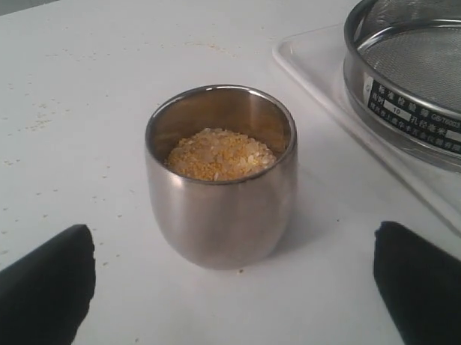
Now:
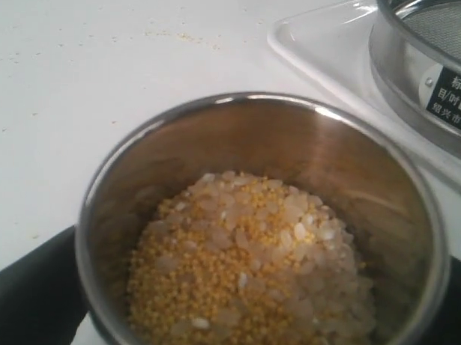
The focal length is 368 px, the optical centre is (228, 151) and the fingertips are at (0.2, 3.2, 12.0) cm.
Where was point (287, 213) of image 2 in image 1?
[246, 150]
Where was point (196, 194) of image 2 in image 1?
[199, 137]
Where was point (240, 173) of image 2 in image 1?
[225, 129]
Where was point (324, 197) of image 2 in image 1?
[269, 144]
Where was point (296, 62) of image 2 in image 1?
[289, 70]
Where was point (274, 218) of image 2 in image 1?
[238, 151]
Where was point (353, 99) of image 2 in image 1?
[323, 98]
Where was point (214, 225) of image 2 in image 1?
[207, 152]
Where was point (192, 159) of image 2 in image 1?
[198, 119]
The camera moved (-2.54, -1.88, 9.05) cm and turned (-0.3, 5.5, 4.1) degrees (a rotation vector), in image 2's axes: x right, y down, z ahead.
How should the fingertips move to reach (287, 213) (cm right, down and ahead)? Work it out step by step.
In image 1: (246, 150)
Lens distortion: small
Without the rotation = (246, 150) rotated by (0.3, -5.5, -4.1) degrees = (210, 148)
Shift in x = 210 - 287 = -77 px
Pixels from centre = 210 - 228 = -18 px
Depth = (focal length * move right - pixels from centre * move ahead) / shift = (368 * (-2.54) - (-18) * 9.05) / (-77) = (-934.72 - (-162.9)) / (-77) = -771.82 / (-77) = 10.0 cm
Right of the camera = (x - centre x) * depth / focal length = (287 - 228) * 10.0 / 368 = 1.6 cm
Down from the camera = (y - centre y) * depth / focal length = (213 - 151) * 10.0 / 368 = 1.7 cm
From the fingertips = (right, down, depth) - fingertips = (1.6, 1.7, 10.0) - (0.2, 3.2, 12.0) = (1.4, -1.5, -2.0) cm
Is that point where the fingertips would close? no
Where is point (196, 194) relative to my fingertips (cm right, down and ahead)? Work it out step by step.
In image 1: (199, 137)
Lens distortion: small
Without the rotation = (199, 137) rotated by (0.3, -5.5, -4.1) degrees = (162, 138)
Shift in y = 138 - 194 = -56 px
Pixels from centre = 138 - 151 = -13 px
Depth = (focal length * move down - pixels from centre * move ahead) / shift = (368 * (-1.88) - (-13) * 9.05) / (-56) = (-691.84 - (-117.65)) / (-56) = -574.19 / (-56) = 10.3 cm
Right of the camera = (x - centre x) * depth / focal length = (196 - 228) * 10.3 / 368 = -0.9 cm
Down from the camera = (y - centre y) * depth / focal length = (194 - 151) * 10.3 / 368 = 1.2 cm
From the fingertips = (right, down, depth) - fingertips = (-0.9, 1.2, 10.3) - (0.2, 3.2, 12.0) = (-1.1, -2.0, -1.7) cm
Is that point where the fingertips would close? no
